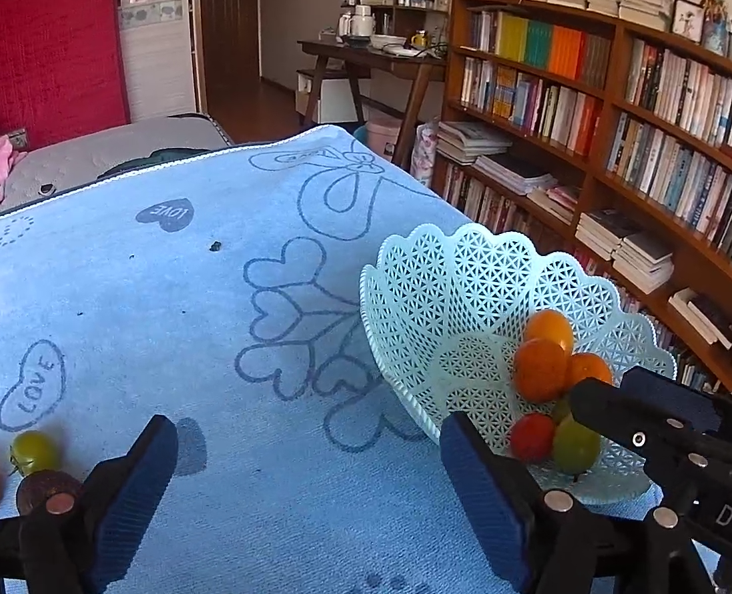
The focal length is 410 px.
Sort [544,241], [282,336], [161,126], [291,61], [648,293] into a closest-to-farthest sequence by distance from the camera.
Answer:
[282,336]
[648,293]
[544,241]
[161,126]
[291,61]

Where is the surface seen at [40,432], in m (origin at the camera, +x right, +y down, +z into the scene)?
(-0.179, 0.076, 0.166)

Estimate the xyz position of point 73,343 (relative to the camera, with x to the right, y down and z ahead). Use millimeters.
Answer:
(-210, 33, 242)

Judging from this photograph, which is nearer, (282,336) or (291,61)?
(282,336)

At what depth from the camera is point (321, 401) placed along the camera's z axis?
9.22 inches

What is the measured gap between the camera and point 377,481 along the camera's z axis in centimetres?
19.8

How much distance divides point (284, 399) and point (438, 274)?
136mm

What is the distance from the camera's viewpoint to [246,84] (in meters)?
4.443

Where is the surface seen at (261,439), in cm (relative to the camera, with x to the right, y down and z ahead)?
(-5.6, 7.8, 21.1)

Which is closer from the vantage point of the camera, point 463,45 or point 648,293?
point 648,293

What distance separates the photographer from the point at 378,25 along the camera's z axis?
6.713 ft

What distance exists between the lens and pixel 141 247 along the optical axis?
0.334 meters

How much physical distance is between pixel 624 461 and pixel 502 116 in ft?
5.314

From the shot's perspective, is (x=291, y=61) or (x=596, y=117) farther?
(x=291, y=61)

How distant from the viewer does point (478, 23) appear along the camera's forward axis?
144.6 cm

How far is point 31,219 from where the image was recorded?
0.376 metres

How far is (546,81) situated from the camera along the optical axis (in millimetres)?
1269

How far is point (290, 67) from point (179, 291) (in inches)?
171.87

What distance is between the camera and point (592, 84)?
111.0 centimetres

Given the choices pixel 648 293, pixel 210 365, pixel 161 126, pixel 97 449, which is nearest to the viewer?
pixel 97 449

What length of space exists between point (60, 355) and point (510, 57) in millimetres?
1720

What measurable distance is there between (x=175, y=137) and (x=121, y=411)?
1.729 m

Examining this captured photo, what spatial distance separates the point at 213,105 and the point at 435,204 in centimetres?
394.0
